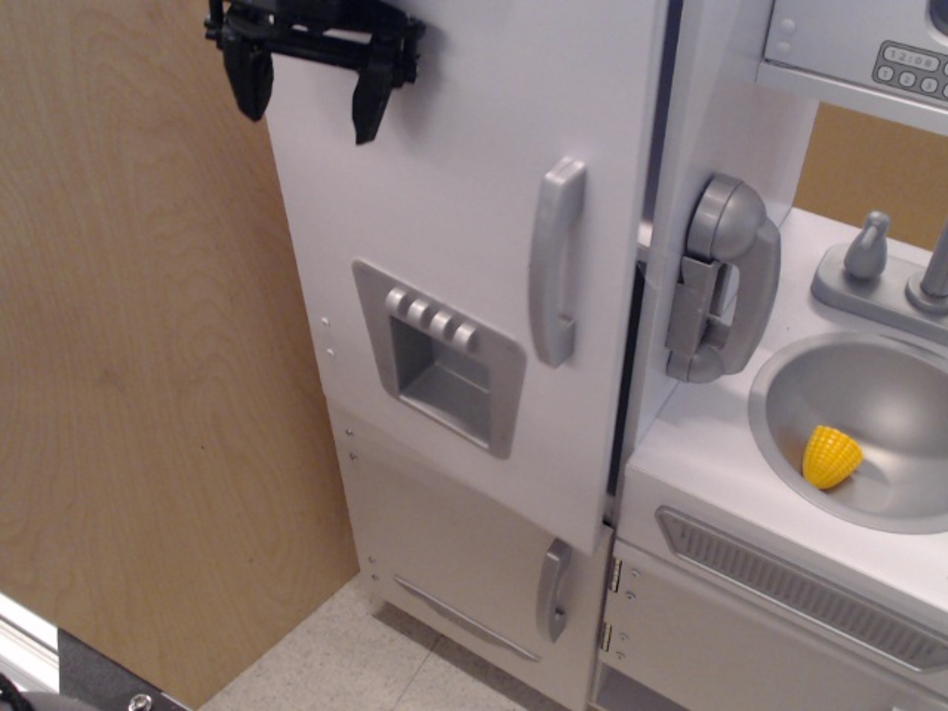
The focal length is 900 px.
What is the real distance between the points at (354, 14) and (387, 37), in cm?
1.9
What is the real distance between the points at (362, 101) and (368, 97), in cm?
0.4
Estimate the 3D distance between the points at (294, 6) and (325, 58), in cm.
3.2
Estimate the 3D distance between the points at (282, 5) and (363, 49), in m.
0.043
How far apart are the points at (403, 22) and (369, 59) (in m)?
0.024
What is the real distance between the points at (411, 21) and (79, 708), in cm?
31.1
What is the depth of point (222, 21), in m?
0.425
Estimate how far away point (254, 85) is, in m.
0.440
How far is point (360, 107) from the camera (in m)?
0.436
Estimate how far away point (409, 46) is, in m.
0.418
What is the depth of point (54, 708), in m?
0.256
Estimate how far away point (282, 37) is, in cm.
42.4
